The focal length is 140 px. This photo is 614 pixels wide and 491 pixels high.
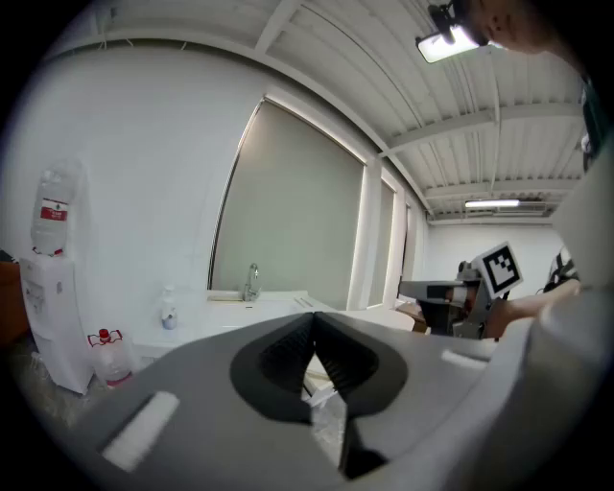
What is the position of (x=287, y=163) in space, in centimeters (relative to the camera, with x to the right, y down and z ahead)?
(-20.1, -73.9, 121.2)

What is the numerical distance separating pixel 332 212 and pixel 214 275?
1.271 meters

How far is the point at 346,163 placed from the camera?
1.698 meters

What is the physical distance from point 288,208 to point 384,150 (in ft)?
5.495

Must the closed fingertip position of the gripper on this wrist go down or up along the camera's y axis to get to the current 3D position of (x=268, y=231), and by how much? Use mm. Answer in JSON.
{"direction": "up", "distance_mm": 156}

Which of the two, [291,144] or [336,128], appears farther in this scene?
[336,128]

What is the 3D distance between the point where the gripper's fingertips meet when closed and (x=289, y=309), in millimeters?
956

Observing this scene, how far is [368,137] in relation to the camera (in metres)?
1.710

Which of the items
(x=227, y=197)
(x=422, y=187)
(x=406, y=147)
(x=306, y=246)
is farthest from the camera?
(x=422, y=187)

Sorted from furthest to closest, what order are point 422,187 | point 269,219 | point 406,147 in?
point 422,187
point 406,147
point 269,219

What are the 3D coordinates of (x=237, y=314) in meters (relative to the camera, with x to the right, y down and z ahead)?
(-0.421, 0.409, 0.748)

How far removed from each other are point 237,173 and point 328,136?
1203 millimetres

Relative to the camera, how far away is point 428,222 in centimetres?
359.6

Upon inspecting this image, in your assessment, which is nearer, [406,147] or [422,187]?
[406,147]

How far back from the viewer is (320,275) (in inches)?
58.37

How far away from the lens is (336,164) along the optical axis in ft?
5.196

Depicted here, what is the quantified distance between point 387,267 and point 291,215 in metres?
2.064

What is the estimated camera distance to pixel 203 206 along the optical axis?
732 mm

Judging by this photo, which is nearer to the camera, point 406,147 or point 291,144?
point 291,144

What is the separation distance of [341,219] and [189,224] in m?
1.438

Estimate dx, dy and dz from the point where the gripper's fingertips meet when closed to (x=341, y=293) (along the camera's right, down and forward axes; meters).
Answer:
(0.377, 0.553, 1.581)

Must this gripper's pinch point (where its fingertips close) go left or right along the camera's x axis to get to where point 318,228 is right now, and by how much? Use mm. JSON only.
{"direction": "right", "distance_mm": 79}

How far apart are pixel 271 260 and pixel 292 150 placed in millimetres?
1045

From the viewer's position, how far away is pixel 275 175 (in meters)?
1.157

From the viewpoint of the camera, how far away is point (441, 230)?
11.187 ft

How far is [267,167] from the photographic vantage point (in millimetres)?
1108

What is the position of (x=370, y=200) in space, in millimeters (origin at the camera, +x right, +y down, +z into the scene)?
(810, -575, 1787)
